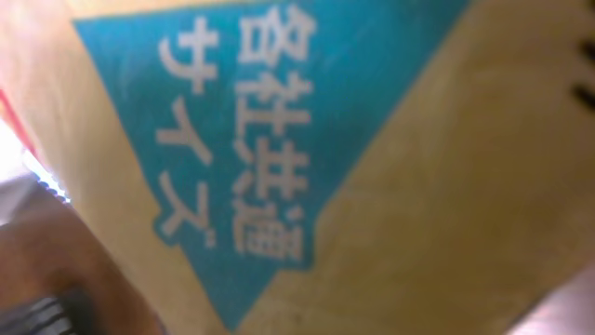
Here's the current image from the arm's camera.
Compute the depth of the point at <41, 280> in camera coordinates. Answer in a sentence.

The point at <41, 280> sits 67.5 centimetres from the camera.

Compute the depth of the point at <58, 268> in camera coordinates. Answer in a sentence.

The point at <58, 268> sits 59.9 centimetres from the camera.

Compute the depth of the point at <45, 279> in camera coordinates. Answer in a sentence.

The point at <45, 279> sits 65.8 centimetres from the camera.

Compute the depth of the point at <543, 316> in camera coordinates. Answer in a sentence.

The point at <543, 316> sits 16.4 centimetres from the camera.

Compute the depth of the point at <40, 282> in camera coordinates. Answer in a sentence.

The point at <40, 282> sits 67.8 centimetres from the camera.

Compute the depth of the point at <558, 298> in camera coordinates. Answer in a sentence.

The point at <558, 298> sits 15.8 centimetres from the camera.

